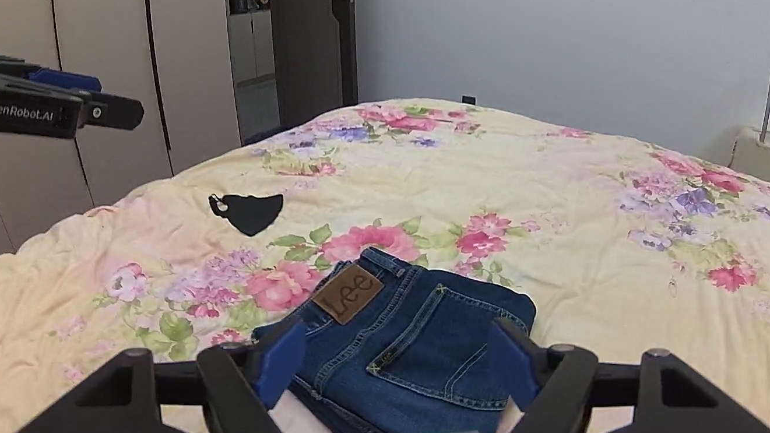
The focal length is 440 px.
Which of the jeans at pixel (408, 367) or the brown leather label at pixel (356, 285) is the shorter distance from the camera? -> The jeans.
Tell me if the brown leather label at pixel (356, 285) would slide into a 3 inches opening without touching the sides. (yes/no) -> Yes.
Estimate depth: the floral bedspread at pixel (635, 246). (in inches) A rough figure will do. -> Around 25 inches.
